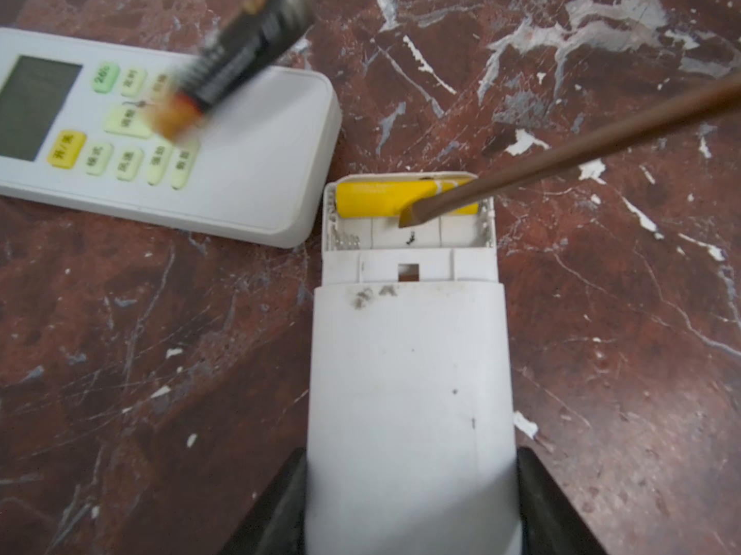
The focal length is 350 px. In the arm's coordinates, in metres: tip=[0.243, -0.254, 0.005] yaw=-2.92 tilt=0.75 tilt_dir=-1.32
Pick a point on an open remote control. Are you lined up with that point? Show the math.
Open remote control: at (407, 372)
Where the gripper would land if it went straight down: (414, 473)
Offset right in the picture ≈ -0.001 m
Offset up in the picture ≈ 0.024 m
Picture right, in the arm's axes = (cos(yaw), sin(yaw)) = (cos(-2.92), sin(-2.92)) = (-0.976, -0.220)
Picture up, in the arm's axes = (-sin(yaw), cos(yaw)) = (0.220, -0.976)
Move = offset right × picture right + offset up × picture up = -0.001 × (-0.976, -0.220) + 0.024 × (0.220, -0.976) = (0.006, -0.023) m
New position = tip + move = (0.243, -0.254) + (0.006, -0.023) = (0.249, -0.277) m
Length of the move = √(0.006² + (-0.023)²) = 0.024 m
Lined up (within 0.02 m)? 0.024 ≥ 0.02, so no
